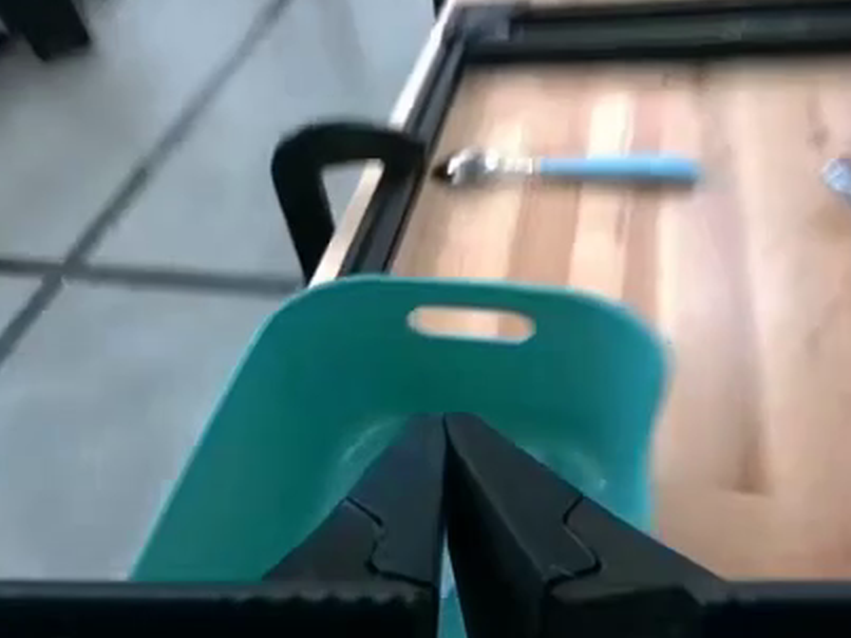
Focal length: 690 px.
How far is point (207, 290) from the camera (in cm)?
170.4
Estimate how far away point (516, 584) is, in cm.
6.9
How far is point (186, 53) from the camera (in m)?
2.703
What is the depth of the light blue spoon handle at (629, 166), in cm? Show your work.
Actual size ≈ 8.9 cm
Edge pixels: (539, 164), (697, 169)
Size in pixels = sqrt((697 - 539)^2 + (169 - 164)^2) = 158 px
Distance = focal length * actual size / size in pixels = 690 * 8.9 / 158 = 38.9 cm
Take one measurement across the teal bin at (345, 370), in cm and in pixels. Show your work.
Actual size ≈ 15.4 cm
Edge pixels: (199, 442), (664, 382)
Size in pixels = sqrt((664 - 199)^2 + (442 - 382)^2) = 469 px
